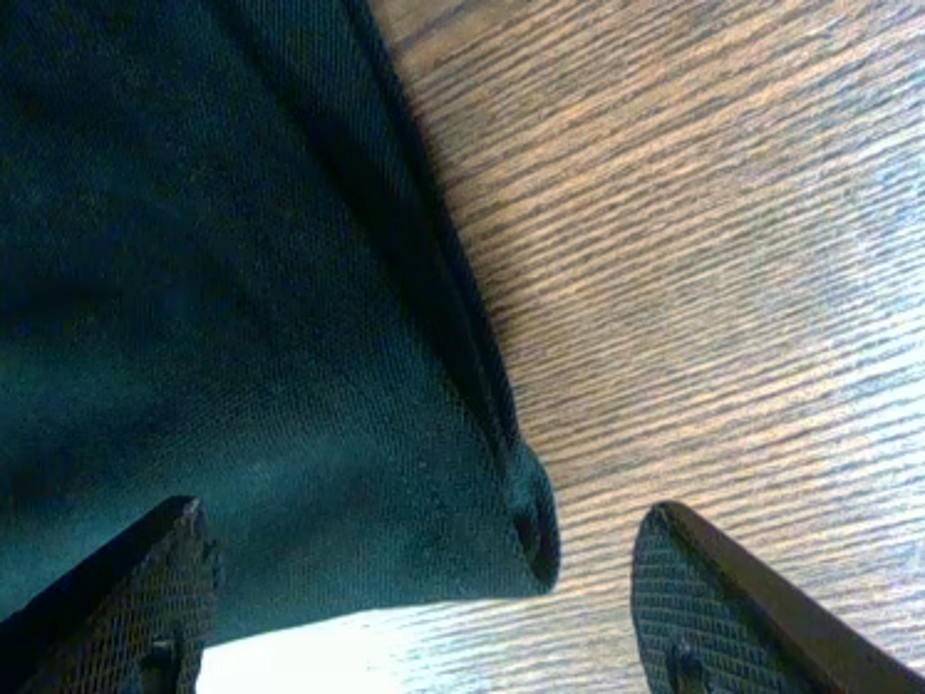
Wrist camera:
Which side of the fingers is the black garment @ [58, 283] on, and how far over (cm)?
6.9 to the left
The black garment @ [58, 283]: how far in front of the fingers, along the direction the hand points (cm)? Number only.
6.3
